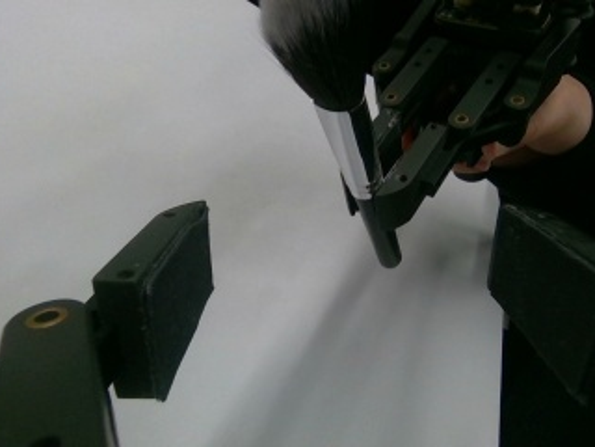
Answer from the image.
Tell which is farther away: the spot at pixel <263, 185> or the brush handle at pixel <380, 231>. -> The spot at pixel <263, 185>.
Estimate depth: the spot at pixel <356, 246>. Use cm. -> 30.2 centimeters.
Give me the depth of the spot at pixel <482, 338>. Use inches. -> 11.4 inches.
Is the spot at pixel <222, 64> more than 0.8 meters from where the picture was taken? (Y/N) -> N.
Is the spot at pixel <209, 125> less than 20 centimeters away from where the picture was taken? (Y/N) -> N.
